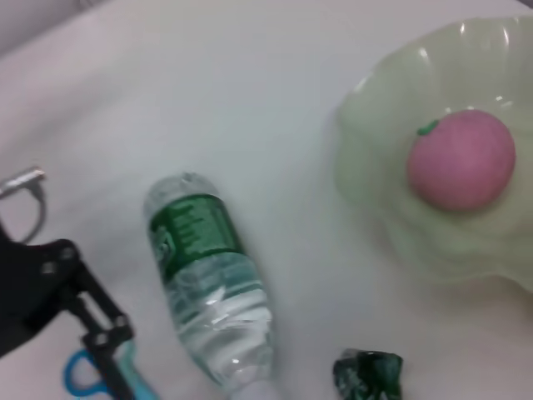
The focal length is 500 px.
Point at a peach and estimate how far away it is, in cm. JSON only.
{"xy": [460, 158], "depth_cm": 30.8}
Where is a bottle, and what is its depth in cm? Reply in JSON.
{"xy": [209, 287], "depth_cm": 29.7}
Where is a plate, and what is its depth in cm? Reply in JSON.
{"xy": [376, 167], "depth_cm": 34.9}
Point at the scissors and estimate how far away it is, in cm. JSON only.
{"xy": [84, 374], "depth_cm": 34.3}
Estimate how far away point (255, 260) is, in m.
0.37
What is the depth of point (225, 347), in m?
0.28
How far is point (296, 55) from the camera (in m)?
0.48
